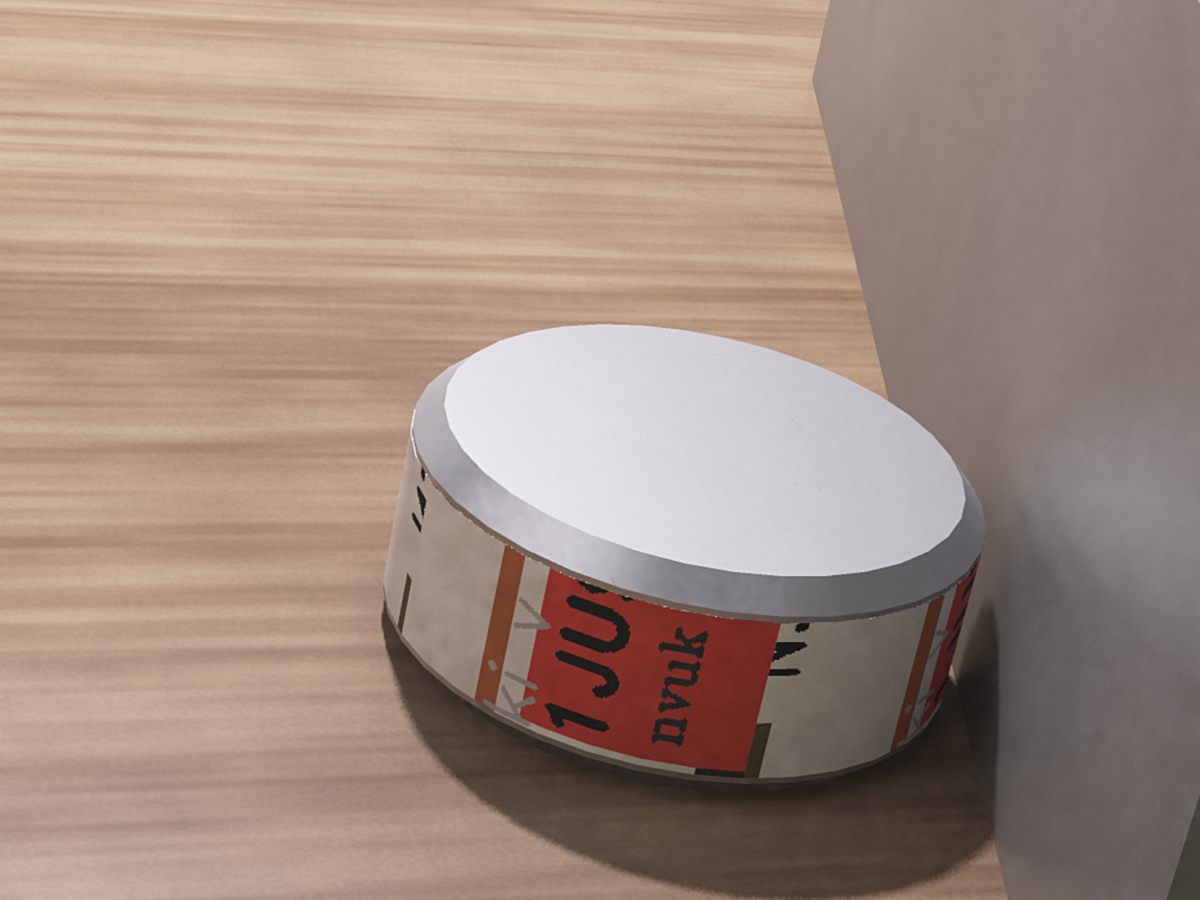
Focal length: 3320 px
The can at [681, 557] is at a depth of 0.449 meters.
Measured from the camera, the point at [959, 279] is 0.549 meters away.
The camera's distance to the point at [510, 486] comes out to 0.458 meters.
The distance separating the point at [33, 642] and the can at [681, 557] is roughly 0.093 meters.
